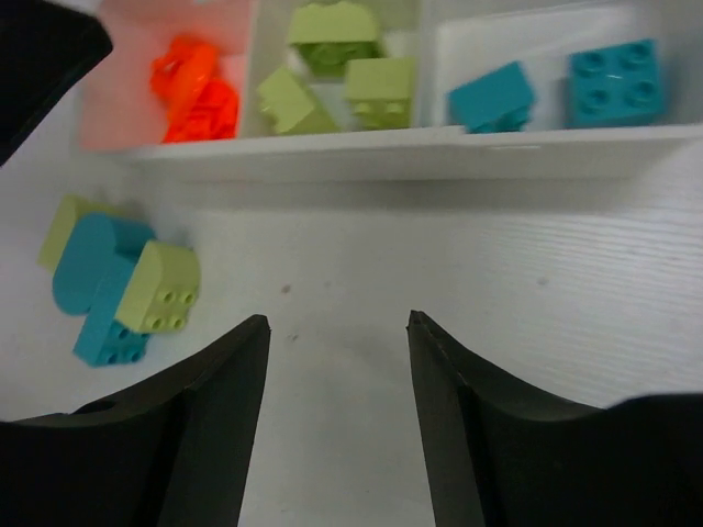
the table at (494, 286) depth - 8 inches.
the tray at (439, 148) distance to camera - 6 inches.
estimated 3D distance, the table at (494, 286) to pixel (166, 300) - 7 inches.
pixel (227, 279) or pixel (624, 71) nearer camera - Pixel (624, 71).
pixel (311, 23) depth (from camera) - 8 inches.
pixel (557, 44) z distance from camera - 8 inches.
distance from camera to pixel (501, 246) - 8 inches.
